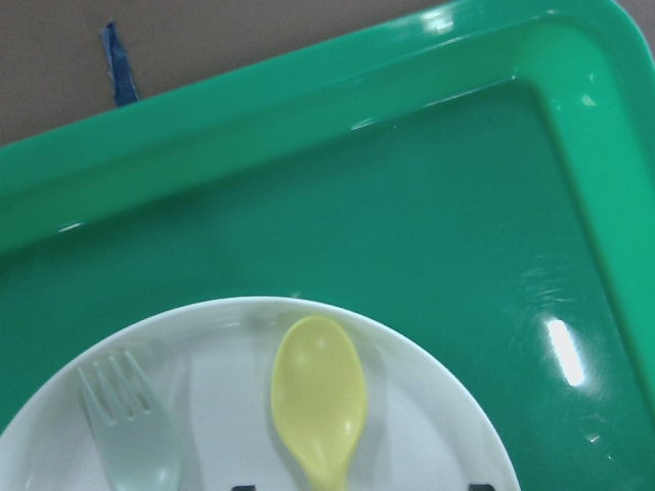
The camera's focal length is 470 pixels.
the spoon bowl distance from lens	18 centimetres.
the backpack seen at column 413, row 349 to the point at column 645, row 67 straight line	Not found.
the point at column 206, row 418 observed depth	18 centimetres.
